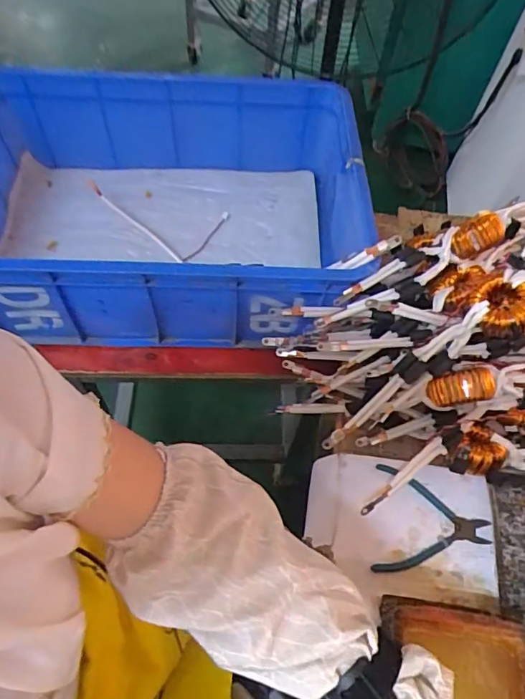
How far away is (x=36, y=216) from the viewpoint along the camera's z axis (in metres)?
0.894

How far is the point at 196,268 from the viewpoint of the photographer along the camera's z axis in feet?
2.012

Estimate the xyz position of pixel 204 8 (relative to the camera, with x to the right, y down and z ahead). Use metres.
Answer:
(-0.225, -1.314, 1.891)

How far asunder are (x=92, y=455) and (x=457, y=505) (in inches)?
19.11

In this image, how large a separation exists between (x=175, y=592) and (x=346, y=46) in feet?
4.730

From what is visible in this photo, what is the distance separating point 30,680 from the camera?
0.270m

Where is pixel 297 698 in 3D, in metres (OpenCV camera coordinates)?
(0.024, 0.237, 0.333)

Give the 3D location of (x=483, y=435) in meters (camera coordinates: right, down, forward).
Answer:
(0.289, 0.113, 0.642)

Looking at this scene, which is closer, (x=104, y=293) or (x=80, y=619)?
(x=80, y=619)

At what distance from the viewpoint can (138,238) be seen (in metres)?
0.842

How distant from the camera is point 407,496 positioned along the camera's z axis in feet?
2.002

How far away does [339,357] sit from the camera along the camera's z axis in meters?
0.716

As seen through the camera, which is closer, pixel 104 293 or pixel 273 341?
pixel 104 293

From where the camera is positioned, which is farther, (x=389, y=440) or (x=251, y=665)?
(x=389, y=440)

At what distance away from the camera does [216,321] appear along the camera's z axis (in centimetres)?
73.4

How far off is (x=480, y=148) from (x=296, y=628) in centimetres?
161.1

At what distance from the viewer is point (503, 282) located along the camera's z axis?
22.73 inches

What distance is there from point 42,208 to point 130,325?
33.9cm

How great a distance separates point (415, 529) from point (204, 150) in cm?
72.5

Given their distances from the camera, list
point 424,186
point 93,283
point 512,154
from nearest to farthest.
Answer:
point 93,283 < point 512,154 < point 424,186

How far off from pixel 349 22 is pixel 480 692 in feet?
4.490

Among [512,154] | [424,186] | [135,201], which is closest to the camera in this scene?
[135,201]

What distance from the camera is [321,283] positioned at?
0.637 meters
